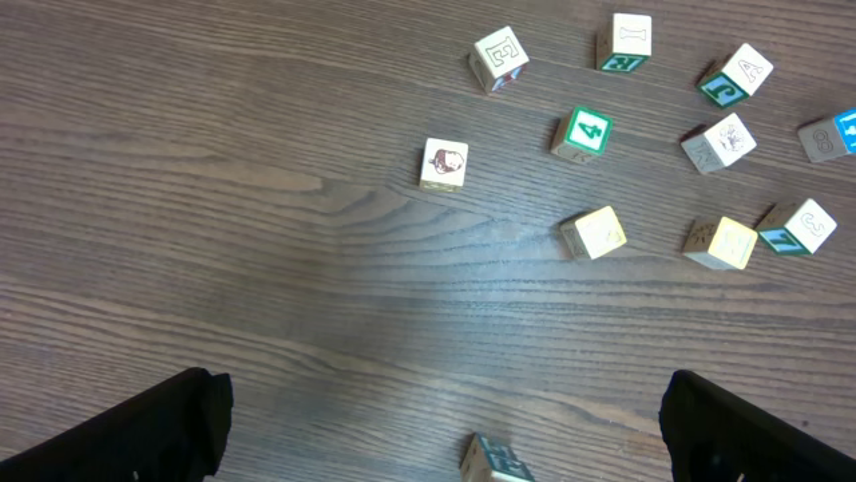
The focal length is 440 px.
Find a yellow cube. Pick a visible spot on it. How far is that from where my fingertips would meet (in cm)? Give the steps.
Where the fingertips would meet: at (425, 395), depth ~ 9.5 cm
Yellow cube: at (593, 230), depth ~ 31.1 cm
Forward = object depth - fingertip depth = 31.1 - 9.5 = 21.6 cm
Right of the fingertips ~ 11.8 cm
Down from the fingertips ~ -4.1 cm
Total distance = sqrt(forward**2 + right**2 + down**2) = sqrt(21.6**2 + 11.8**2 + (-4.1)**2) = 25.0 cm
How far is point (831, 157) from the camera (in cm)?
34.5
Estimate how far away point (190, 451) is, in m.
0.082
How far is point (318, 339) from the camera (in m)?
0.321
